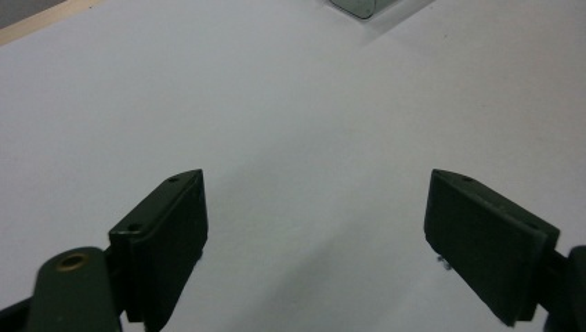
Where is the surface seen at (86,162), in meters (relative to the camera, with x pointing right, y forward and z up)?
(-0.141, 0.204, 0.002)

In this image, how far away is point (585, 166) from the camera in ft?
0.52

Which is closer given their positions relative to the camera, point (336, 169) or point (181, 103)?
point (336, 169)

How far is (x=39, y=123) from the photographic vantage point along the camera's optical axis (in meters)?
0.23

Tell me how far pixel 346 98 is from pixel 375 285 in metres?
0.12

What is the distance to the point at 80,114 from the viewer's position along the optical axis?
23.0cm

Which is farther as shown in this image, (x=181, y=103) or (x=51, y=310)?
(x=181, y=103)

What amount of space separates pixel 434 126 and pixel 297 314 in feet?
0.44

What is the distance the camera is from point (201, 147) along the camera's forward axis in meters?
0.20

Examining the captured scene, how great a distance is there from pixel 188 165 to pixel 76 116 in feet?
0.37

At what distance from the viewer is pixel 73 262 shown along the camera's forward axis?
0.06 m

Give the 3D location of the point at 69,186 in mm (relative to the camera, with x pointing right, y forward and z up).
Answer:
(-146, 196, -14)

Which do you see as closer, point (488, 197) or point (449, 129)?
point (488, 197)

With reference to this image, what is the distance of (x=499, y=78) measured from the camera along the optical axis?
7.88 inches

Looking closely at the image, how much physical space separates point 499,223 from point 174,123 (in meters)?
0.20

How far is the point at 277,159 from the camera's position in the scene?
0.610 ft

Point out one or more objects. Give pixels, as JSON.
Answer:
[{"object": "grey compartment box", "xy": [355, 6]}]

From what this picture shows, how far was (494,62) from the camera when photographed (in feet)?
0.68
